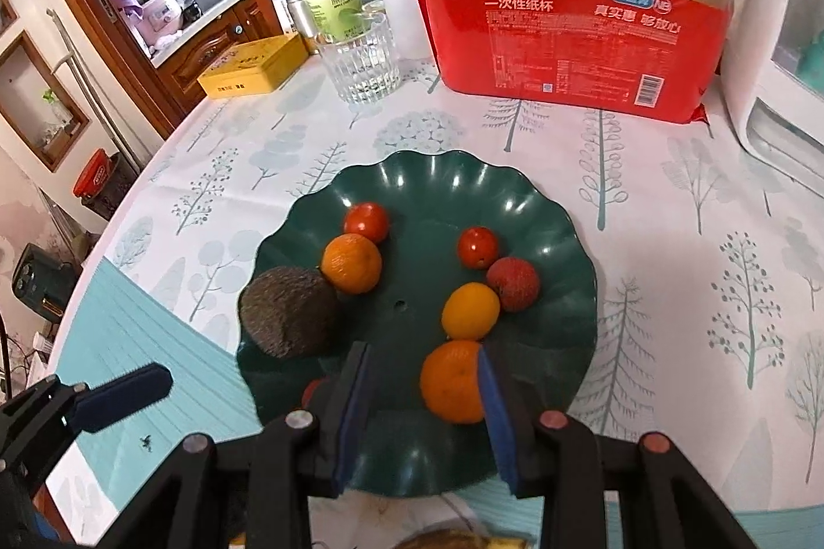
Prompt: the dark green scalloped plate at (x=430, y=196) or the cherry tomato at (x=476, y=248) nearer to camera
Response: cherry tomato

Prompt: In this image, is the cherry tomato at (x=476, y=248) narrower than 6 centimetres?
Response: yes

